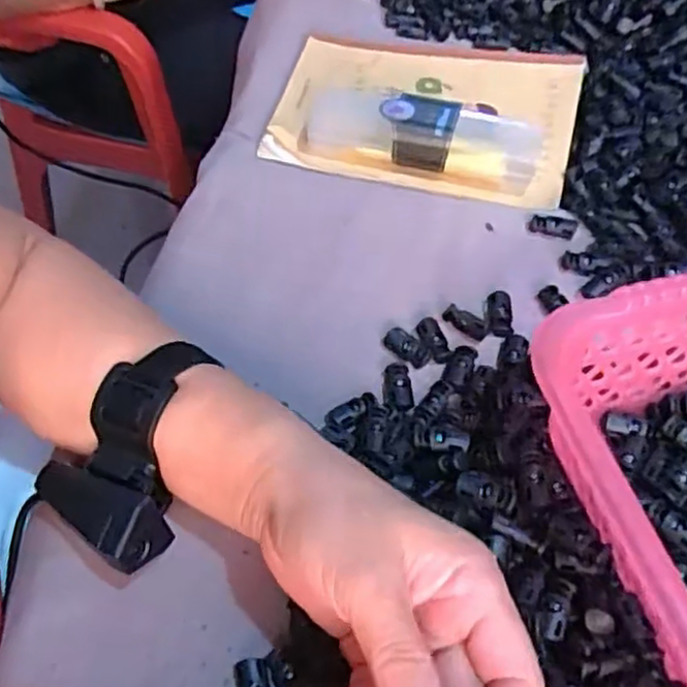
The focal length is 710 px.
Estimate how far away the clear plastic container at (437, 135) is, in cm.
48.4
